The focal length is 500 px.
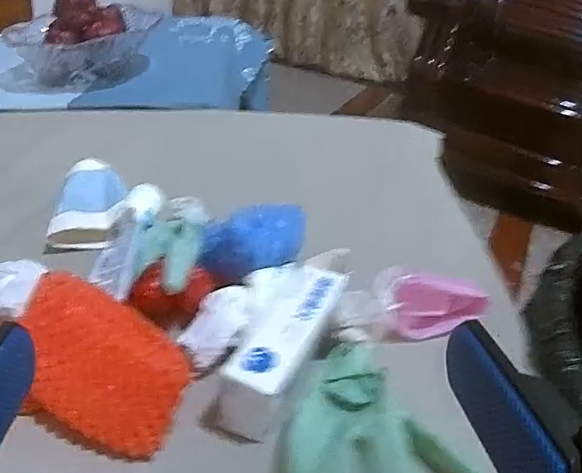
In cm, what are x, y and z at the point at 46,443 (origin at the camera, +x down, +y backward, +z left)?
(12.5, -25.2, 14.0)

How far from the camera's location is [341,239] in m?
0.438

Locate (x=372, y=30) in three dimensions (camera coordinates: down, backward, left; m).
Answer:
(-0.947, -2.184, -0.396)

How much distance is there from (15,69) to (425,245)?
763mm

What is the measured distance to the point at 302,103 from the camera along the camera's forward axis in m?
2.020

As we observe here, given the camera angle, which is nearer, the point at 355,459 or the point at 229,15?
the point at 355,459

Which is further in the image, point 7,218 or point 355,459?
point 7,218

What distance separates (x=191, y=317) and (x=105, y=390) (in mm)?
111

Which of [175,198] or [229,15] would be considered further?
[229,15]

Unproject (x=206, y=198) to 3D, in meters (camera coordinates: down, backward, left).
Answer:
(-0.036, -0.476, 0.081)

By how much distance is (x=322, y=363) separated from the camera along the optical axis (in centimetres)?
31.4

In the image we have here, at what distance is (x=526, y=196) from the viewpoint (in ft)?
4.680

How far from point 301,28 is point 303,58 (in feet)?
0.506

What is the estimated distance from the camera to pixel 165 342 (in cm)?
25.7

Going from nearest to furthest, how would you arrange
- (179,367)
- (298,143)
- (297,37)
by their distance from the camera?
1. (179,367)
2. (298,143)
3. (297,37)

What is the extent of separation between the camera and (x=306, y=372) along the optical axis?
318 mm

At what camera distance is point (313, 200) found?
48.7 centimetres

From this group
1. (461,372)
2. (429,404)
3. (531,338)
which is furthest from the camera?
(531,338)

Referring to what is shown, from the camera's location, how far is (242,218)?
1.118ft

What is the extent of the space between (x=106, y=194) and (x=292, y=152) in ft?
0.738

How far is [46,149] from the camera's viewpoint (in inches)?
21.10

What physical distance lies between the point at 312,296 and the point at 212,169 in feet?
0.857

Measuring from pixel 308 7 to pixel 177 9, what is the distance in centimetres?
78.3
